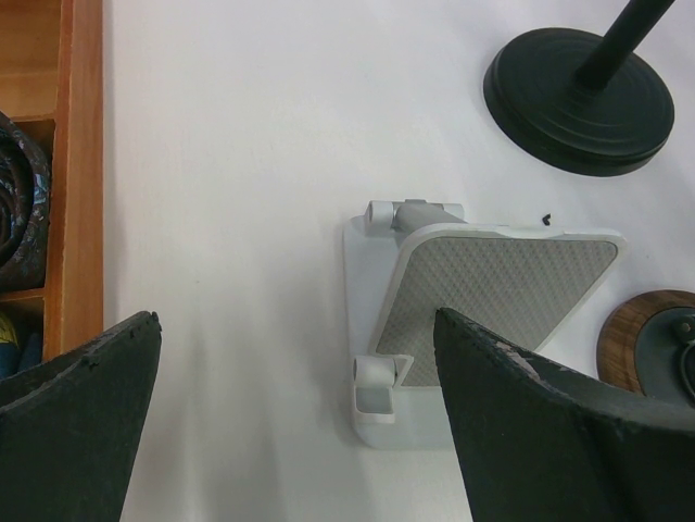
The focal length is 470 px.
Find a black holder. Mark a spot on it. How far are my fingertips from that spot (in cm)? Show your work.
Where the fingertips would meet: pixel (296, 321), depth ~ 14.9 cm
Black holder: pixel (578, 98), depth ~ 27.5 cm
Forward = object depth - fingertip depth = 27.5 - 14.9 = 12.6 cm
Right of the fingertips ~ 16.5 cm
Down from the fingertips ~ -11.6 cm
Total distance = sqrt(forward**2 + right**2 + down**2) = sqrt(12.6**2 + 16.5**2 + (-11.6)**2) = 23.8 cm
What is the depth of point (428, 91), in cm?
29.3
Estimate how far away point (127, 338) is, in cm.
11.9
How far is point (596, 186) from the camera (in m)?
0.266
